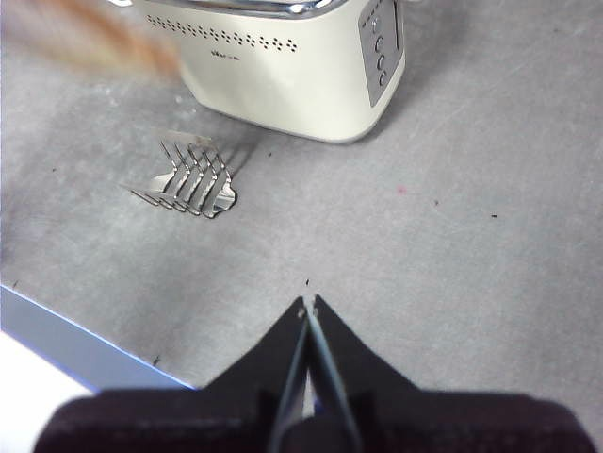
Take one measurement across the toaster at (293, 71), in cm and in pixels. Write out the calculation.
Actual span ≈ 24.2 cm
Edges: (181, 71), (402, 71)
Span in pixels = 402 - 181 = 221 px
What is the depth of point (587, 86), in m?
0.434
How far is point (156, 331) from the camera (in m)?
0.429
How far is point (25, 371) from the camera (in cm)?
45.3
